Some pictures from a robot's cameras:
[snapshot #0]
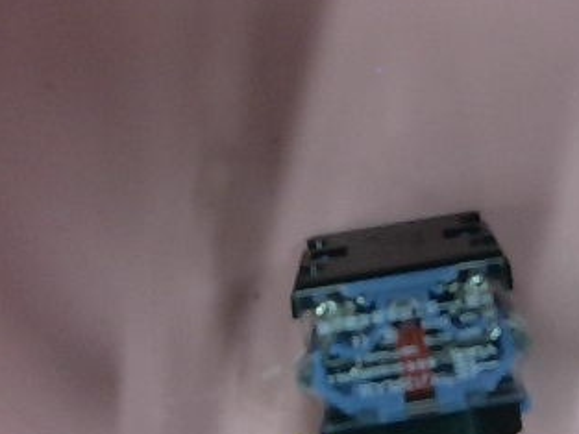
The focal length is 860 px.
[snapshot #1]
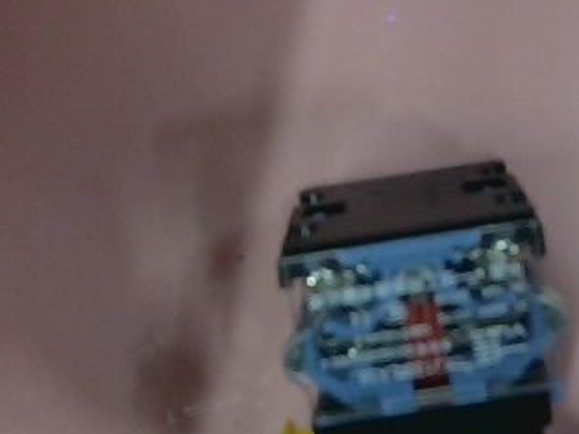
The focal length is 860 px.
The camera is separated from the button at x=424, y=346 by 0.11 meters.
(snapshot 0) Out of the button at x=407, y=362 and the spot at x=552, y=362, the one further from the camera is the spot at x=552, y=362.
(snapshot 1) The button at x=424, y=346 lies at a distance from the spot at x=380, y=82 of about 0.04 meters.
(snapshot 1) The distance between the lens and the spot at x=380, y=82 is 0.13 meters.
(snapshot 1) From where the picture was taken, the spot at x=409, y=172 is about 0.13 meters away.
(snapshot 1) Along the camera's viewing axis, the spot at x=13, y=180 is 0.14 meters out.
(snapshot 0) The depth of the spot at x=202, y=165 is 0.16 meters.
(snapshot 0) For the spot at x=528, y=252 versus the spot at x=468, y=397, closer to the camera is the spot at x=468, y=397.
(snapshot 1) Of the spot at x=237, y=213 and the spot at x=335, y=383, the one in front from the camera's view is the spot at x=335, y=383.
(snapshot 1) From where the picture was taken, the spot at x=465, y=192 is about 0.12 meters away.
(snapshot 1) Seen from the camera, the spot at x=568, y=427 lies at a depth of 0.15 meters.
